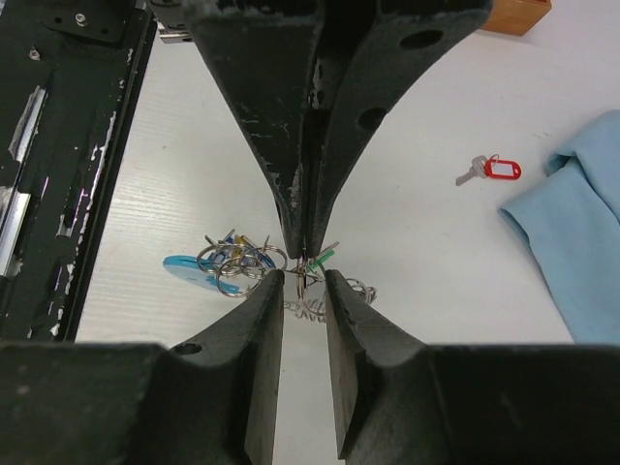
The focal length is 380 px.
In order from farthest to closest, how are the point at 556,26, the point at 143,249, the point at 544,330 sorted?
the point at 556,26
the point at 544,330
the point at 143,249

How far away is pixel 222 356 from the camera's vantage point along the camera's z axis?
2.70 inches

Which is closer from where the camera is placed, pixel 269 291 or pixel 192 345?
pixel 192 345

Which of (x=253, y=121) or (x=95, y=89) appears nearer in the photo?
(x=253, y=121)

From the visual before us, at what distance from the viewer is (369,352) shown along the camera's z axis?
0.071 m

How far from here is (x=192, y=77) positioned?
0.371 meters

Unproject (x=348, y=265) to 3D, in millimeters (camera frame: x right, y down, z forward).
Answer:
(37, 31, 362)

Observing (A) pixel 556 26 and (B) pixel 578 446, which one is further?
(A) pixel 556 26

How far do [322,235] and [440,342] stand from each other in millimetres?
271

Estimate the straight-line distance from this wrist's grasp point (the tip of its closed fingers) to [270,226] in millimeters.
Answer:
209

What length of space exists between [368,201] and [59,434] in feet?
1.196

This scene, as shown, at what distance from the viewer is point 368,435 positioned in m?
0.061

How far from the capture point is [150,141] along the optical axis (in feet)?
1.143

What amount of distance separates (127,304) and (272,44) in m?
0.304

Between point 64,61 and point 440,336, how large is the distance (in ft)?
1.435

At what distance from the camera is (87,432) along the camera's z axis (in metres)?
0.029

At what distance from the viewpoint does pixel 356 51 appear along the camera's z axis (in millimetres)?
70

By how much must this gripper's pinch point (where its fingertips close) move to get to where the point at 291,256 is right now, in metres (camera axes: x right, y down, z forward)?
(-0.006, -0.008, 0.008)

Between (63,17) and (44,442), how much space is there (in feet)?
1.432

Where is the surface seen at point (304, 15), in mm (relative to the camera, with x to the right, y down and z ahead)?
(-1, -34, 58)

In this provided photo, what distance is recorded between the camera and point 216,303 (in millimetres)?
329

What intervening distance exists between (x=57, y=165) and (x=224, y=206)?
0.146m

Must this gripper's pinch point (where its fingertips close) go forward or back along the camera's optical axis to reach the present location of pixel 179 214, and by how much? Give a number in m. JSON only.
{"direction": "forward", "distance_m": 0.190}

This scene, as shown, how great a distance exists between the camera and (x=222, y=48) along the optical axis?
2.48 inches

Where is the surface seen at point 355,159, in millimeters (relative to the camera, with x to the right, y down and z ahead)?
(13, -22, 113)

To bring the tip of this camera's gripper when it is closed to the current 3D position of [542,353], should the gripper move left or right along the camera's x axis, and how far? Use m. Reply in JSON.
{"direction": "right", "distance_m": 0.023}

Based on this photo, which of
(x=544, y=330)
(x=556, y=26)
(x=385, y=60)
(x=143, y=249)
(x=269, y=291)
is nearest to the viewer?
(x=385, y=60)
